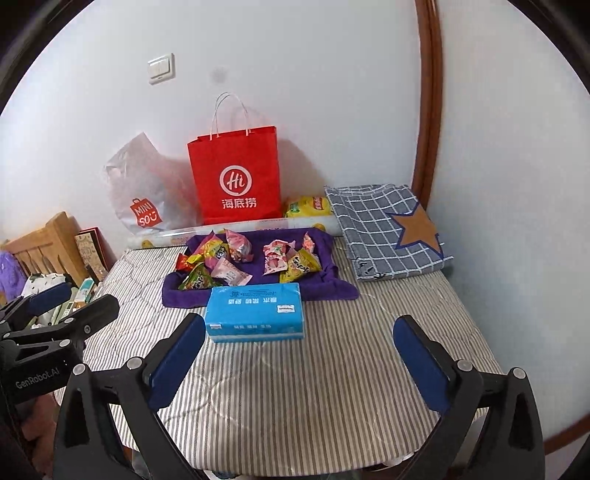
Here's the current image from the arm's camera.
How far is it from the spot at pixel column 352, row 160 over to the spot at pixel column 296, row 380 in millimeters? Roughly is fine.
614 millimetres
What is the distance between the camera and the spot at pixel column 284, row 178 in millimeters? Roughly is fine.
674 millimetres
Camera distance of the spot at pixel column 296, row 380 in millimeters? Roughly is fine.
297 millimetres
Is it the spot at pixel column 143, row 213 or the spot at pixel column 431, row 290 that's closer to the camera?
the spot at pixel column 431, row 290
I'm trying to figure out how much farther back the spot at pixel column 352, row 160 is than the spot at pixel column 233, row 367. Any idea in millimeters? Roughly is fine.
341 millimetres
